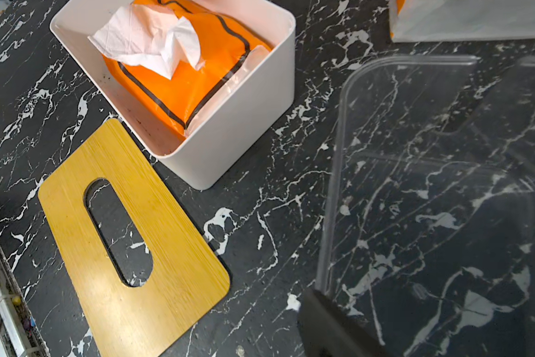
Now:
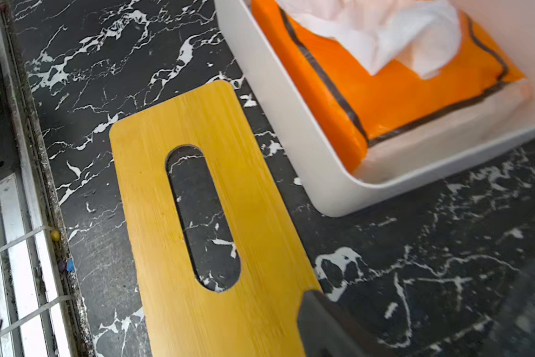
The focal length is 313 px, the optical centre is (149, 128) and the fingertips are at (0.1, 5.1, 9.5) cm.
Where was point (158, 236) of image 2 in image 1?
[89, 262]
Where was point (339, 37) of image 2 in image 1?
[142, 63]
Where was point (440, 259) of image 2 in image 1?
[282, 188]
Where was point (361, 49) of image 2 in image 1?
[157, 65]
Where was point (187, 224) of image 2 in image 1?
[109, 242]
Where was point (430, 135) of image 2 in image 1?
[218, 104]
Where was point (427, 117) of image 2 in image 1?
[210, 93]
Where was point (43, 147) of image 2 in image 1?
out of view
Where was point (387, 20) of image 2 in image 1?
[165, 40]
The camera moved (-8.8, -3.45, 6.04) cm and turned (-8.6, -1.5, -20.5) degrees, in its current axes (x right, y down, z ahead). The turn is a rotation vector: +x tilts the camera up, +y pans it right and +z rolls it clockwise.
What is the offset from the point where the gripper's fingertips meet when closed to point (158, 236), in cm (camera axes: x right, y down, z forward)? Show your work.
In image 1: (89, 262)
Lens distortion: small
With the camera's turn undone = (89, 262) rotated by (8.6, 1.5, 20.5) degrees = (67, 184)
Disparity in x = 67 - 158 = -91 px
Pixels from centre = 67 - 149 = -82 px
Depth = (focal length × move right - pixels from centre × move ahead) / disparity = (313 × (-8.8) - (-82) × 6.04) / (-91) = (-2754.4 - (-495.28)) / (-91) = -2259.12 / (-91) = 24.8 cm
Right of the camera ≈ 0.7 cm
Down from the camera ≈ 8.0 cm
Offset = (right, down, depth) - fingertips = (0.7, 8.0, 24.8) - (0.1, 5.1, 9.5) = (0.6, 2.9, 15.3) cm
If I closed now, would that point be between the fingertips? no
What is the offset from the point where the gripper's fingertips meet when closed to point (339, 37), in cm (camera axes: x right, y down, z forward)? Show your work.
In image 1: (142, 63)
Lens distortion: small
With the camera's turn undone = (142, 63) rotated by (8.6, 1.5, 20.5) degrees = (183, 16)
Disparity in x = 183 - 339 = -156 px
Pixels from centre = 183 - 149 = 34 px
Depth = (focal length × move right - pixels from centre × move ahead) / disparity = (313 × (-8.8) - 34 × 6.04) / (-156) = (-2754.4 - 205.36) / (-156) = -2959.76 / (-156) = 19.0 cm
Right of the camera ≈ 11.5 cm
Down from the camera ≈ -5.1 cm
Offset = (right, down, depth) - fingertips = (11.5, -5.1, 19.0) - (0.1, 5.1, 9.5) = (11.4, -10.2, 9.5) cm
If I closed now, would that point be between the fingertips? no
